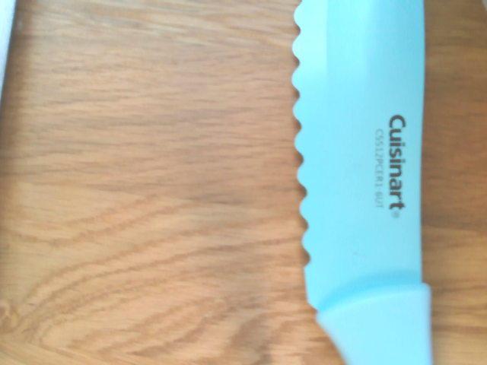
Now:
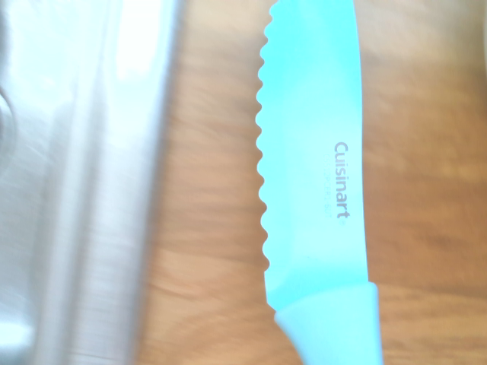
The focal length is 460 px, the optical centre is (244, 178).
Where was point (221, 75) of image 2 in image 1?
out of view
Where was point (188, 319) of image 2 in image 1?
[58, 269]
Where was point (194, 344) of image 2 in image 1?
[68, 301]
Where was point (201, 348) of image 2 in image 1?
[77, 306]
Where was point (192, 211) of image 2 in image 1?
[56, 125]
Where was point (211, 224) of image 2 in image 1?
[83, 142]
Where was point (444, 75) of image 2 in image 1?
out of view
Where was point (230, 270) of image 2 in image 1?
[112, 202]
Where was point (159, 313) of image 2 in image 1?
[19, 263]
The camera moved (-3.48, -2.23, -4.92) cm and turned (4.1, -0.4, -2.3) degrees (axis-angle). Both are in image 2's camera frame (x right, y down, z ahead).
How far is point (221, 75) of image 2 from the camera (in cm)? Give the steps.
Same point in image 1: out of view, so can't triangulate
Depth by eye ≈ 20.0 cm
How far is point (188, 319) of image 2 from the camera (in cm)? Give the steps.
Same point in image 1: (58, 269)
Lens distortion: small
Without the rotation = (58, 269) rotated by (-4.1, 0.4, 2.3) degrees = (55, 296)
Parallax in x = 55 − 188 = -133 px
Pixels from centre = 55 − 244 = -189 px
Depth = (focal length × move right − pixels from centre × move ahead) ÷ parallax = (460 × (-3.48) − (-189) × (-4.92)) ÷ (-133) = (-1600.8 − 929.88) ÷ (-133) = -2530.68 ÷ (-133) = 19.0 cm
